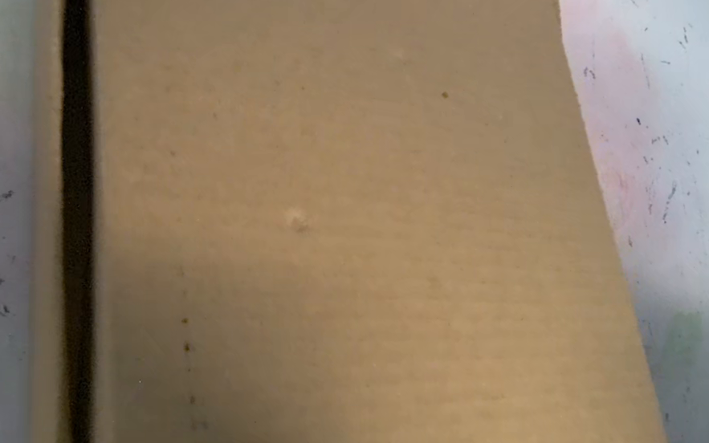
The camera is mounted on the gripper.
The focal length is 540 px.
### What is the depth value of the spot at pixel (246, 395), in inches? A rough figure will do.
The spot at pixel (246, 395) appears at a camera distance of 3 in.

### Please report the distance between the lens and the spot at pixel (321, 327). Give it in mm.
The depth of the spot at pixel (321, 327) is 103 mm.

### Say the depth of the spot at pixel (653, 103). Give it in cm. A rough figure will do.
Along the camera's viewing axis, the spot at pixel (653, 103) is 36 cm out.

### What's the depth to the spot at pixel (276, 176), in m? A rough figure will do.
The spot at pixel (276, 176) sits 0.11 m from the camera.

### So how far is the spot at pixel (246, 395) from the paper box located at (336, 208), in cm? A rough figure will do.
Going straight from the spot at pixel (246, 395) to the paper box located at (336, 208) covers 4 cm.

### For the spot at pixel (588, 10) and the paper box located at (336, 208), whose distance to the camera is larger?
For the spot at pixel (588, 10) versus the paper box located at (336, 208), the deeper object is the spot at pixel (588, 10).

